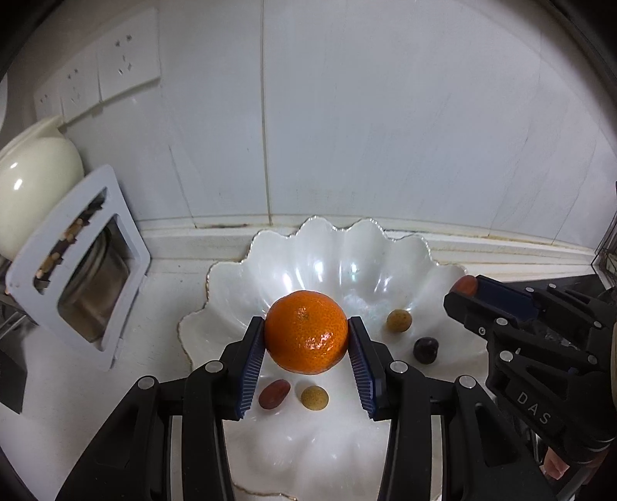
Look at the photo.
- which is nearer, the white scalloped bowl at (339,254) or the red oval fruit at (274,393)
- The red oval fruit, it seems.
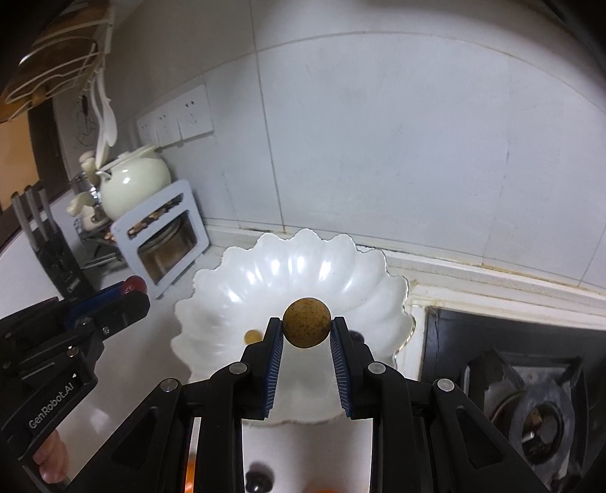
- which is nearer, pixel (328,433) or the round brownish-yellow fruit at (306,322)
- The round brownish-yellow fruit at (306,322), it seems.
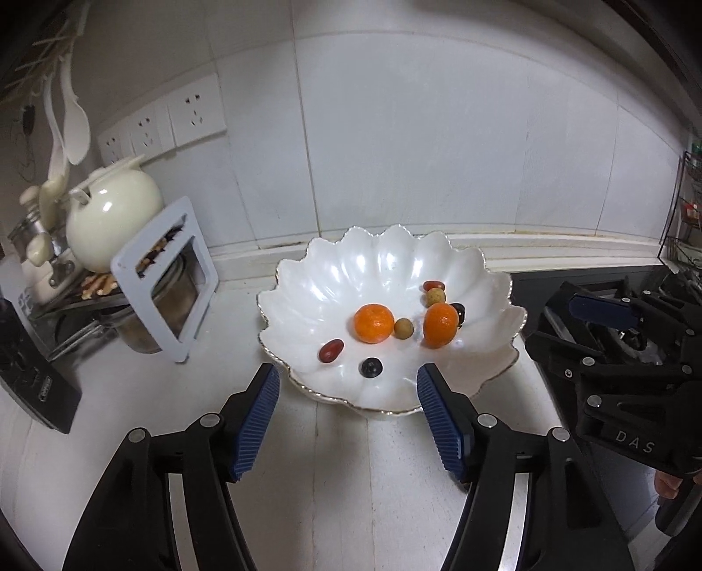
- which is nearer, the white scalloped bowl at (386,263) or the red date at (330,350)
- The red date, it seems.
